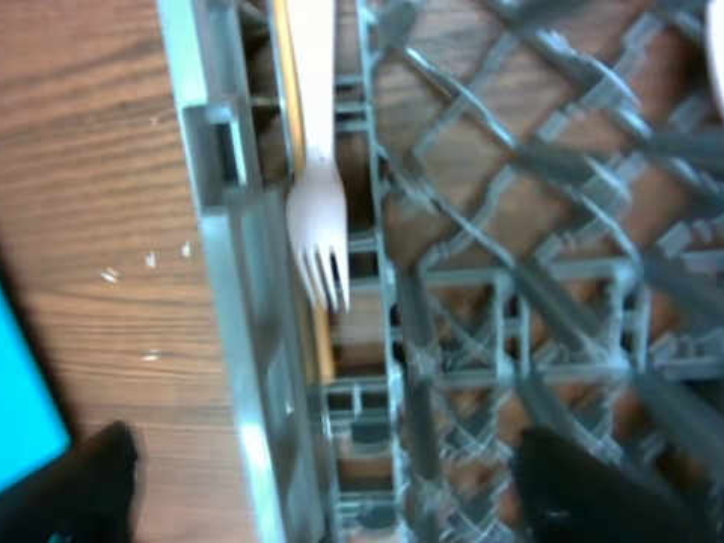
Give me the fingertip distance to the fork. Report lengths in centimetres. 10.4
